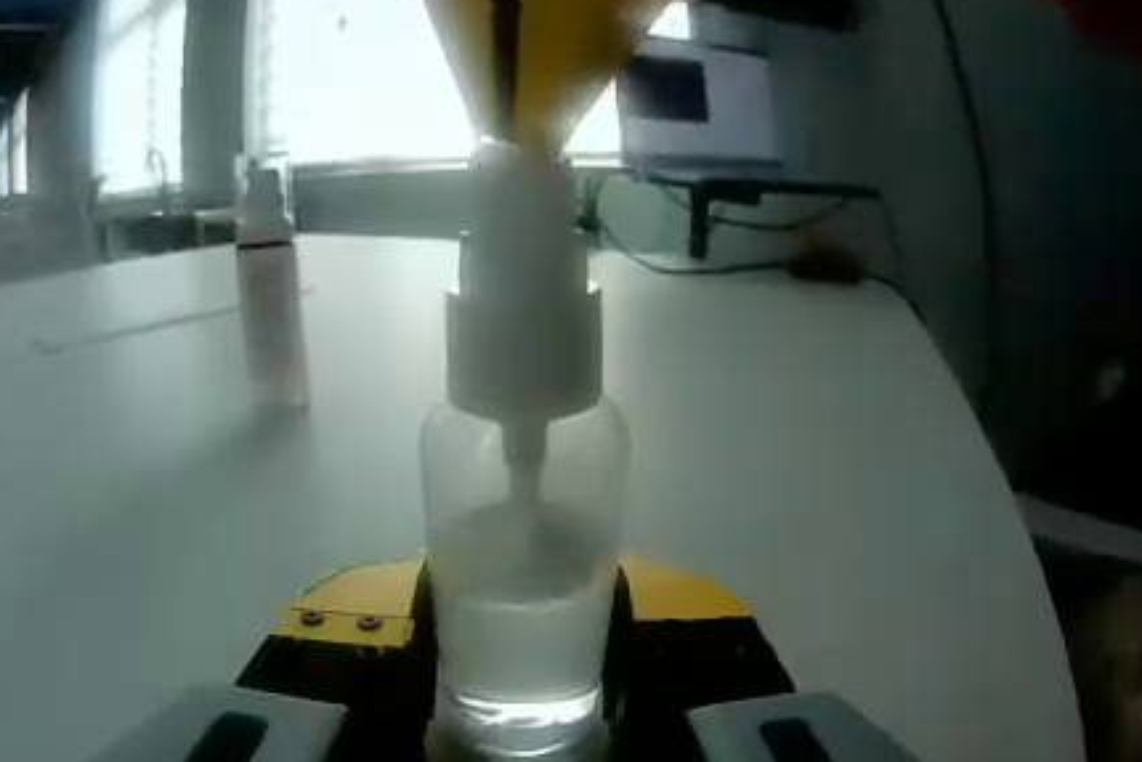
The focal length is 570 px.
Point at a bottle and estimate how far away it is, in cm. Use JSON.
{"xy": [524, 455], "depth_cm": 7.6}
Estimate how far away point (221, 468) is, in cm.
19.9
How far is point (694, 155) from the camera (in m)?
0.898
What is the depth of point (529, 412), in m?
0.075
